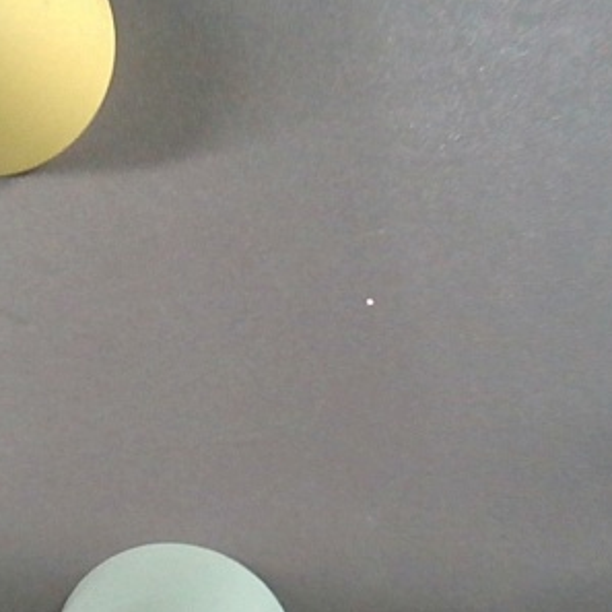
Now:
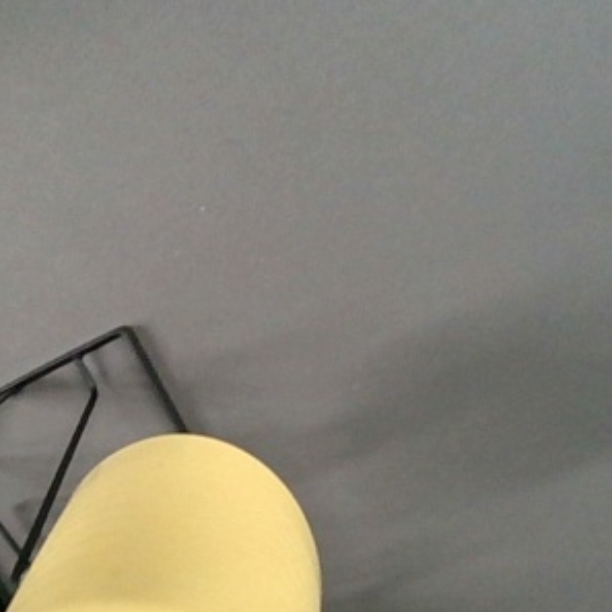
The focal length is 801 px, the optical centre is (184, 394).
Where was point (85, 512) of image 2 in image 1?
moved
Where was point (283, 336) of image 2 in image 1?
out of view
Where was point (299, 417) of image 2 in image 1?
out of view
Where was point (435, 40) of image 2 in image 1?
out of view
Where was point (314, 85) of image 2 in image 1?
out of view
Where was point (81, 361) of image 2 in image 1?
out of view
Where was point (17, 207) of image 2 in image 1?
out of view
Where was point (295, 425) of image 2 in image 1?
out of view
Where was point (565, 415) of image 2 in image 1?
out of view
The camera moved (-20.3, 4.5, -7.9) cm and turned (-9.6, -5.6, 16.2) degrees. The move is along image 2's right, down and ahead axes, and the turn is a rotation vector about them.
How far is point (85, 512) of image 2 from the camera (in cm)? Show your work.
Same point in image 1: it moved, so can't triangulate
Estimated depth ≈ 16.5 cm
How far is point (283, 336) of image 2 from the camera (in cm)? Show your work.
Same point in image 1: out of view, so can't triangulate
Estimated depth ≈ 35.4 cm
